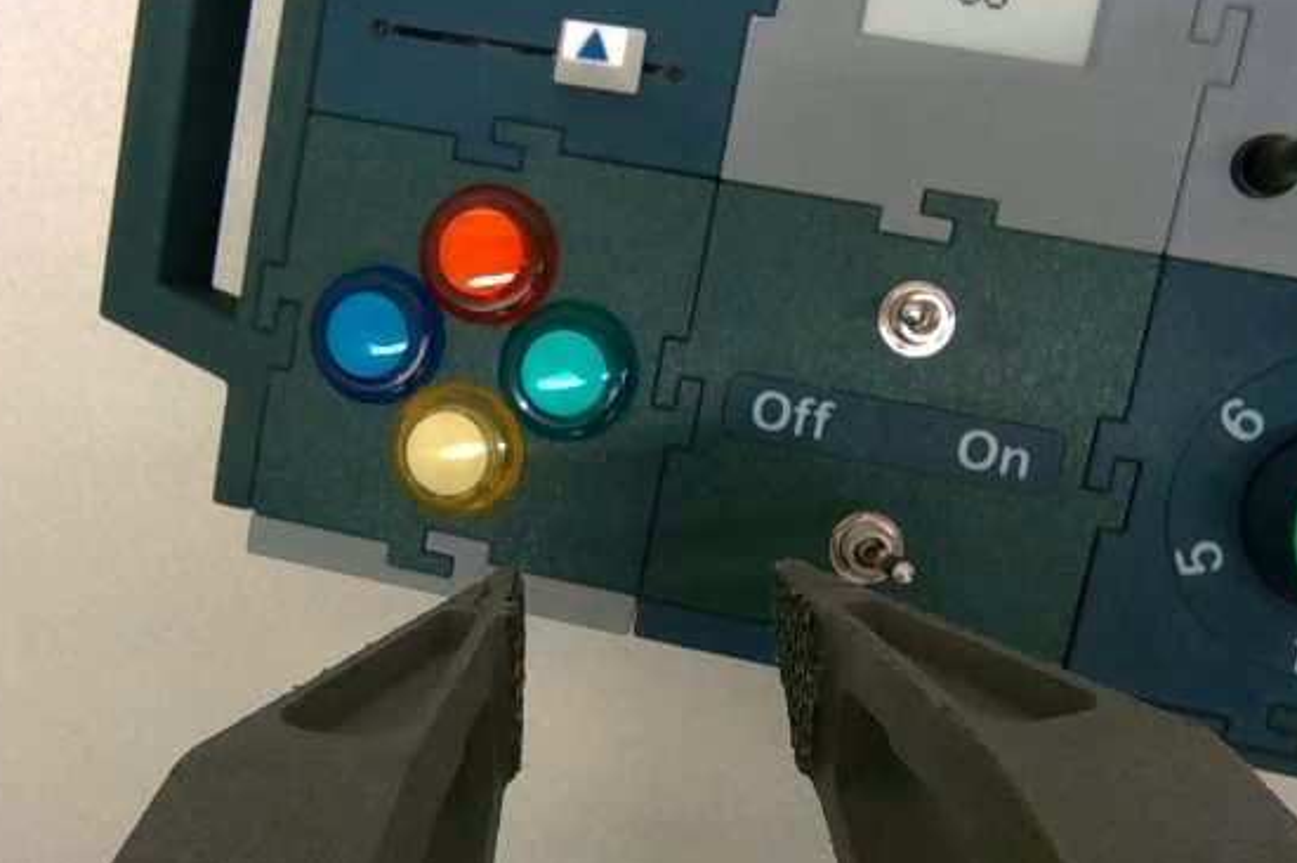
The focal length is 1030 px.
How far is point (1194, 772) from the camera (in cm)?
7.7
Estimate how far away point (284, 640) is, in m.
0.358
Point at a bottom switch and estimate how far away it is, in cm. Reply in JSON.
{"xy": [873, 548], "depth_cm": 24.0}
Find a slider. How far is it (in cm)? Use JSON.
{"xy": [597, 53], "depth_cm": 24.0}
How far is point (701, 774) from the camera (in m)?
0.343
